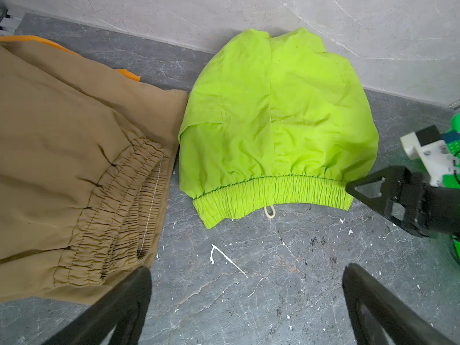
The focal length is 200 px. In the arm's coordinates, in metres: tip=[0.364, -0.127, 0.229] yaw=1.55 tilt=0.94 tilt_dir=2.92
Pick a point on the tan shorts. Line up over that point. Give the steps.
Tan shorts: pixel (42, 137)
Where the gripper would land: (207, 273)
Error right in the image ≈ -0.190 m
Error up in the image ≈ 0.123 m
Image right, in the arm's axes = (cos(yaw), sin(yaw)) = (cos(1.55), sin(1.55)) = (0.021, 1.000)
Image up, in the arm's axes = (-sin(yaw), cos(yaw)) = (-1.000, 0.021)
Move = error right * image right + error up * image up = -0.190 * (0.021, 1.000) + 0.123 * (-1.000, 0.021) = (-0.127, -0.187) m
Goal = tip + move = (0.364, -0.127) + (-0.127, -0.187) = (0.237, -0.314) m
Distance to move = sqrt((-0.127)^2 + (-0.187)^2) = 0.226 m
Already lined up (within 0.02 m)? 0.226 >= 0.02, so no
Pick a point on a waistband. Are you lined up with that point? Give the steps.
Waistband: pixel (271, 191)
Where the gripper would land: (207, 273)
Error right in the image ≈ 0.090 m
Error up in the image ≈ 0.111 m
Image right, in the arm's axes = (cos(yaw), sin(yaw)) = (cos(1.55), sin(1.55)) = (0.021, 1.000)
Image up, in the arm's axes = (-sin(yaw), cos(yaw)) = (-1.000, 0.021)
Move = error right * image right + error up * image up = 0.090 * (0.021, 1.000) + 0.111 * (-1.000, 0.021) = (-0.109, 0.092) m
Goal = tip + move = (0.364, -0.127) + (-0.109, 0.092) = (0.255, -0.035) m
Distance to move = sqrt((-0.109)^2 + 0.092^2) = 0.143 m
Lined up (within 0.02 m)? 0.143 >= 0.02, so no
